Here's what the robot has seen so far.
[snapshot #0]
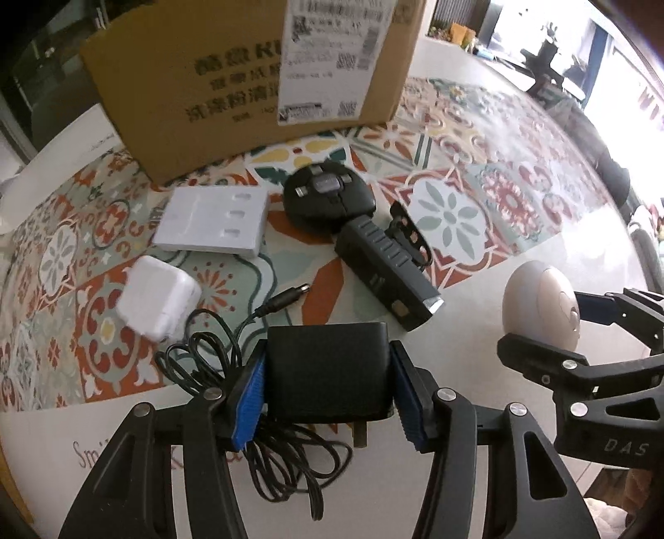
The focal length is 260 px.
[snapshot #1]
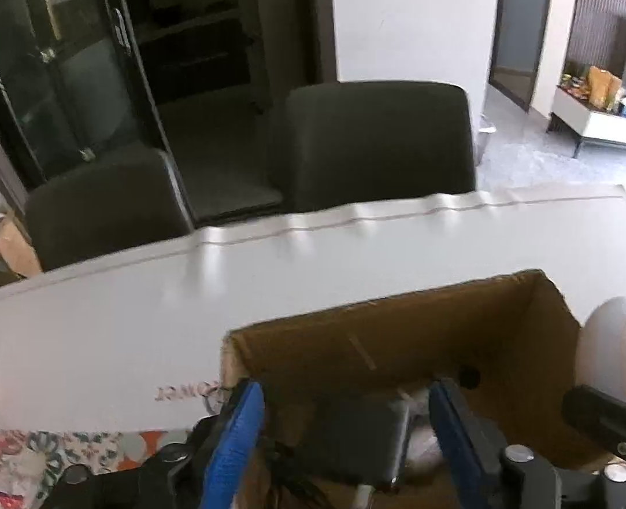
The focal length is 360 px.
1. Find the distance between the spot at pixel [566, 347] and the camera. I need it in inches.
7.9 inches
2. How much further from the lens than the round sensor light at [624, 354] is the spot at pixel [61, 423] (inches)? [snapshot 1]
9.5 inches
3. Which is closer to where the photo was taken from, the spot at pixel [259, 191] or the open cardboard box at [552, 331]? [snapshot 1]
the open cardboard box at [552, 331]
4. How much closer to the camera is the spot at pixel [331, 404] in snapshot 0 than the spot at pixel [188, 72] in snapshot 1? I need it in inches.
103.9 inches
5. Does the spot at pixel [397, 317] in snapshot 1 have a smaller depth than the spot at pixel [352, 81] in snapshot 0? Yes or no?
no
